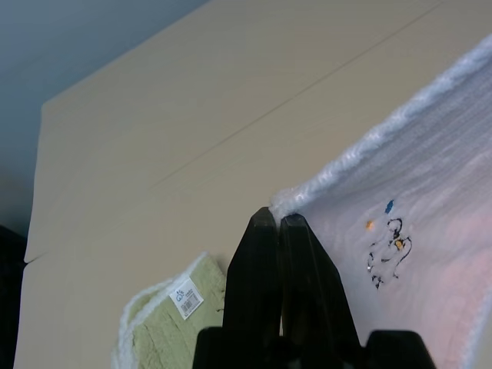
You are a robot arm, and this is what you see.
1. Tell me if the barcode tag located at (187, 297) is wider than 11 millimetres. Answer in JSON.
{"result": true}
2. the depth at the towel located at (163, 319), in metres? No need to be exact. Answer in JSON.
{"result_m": 0.28}
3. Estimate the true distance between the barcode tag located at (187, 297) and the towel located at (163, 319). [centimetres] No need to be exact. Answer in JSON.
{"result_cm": 3}
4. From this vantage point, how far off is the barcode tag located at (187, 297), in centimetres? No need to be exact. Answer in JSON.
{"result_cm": 28}
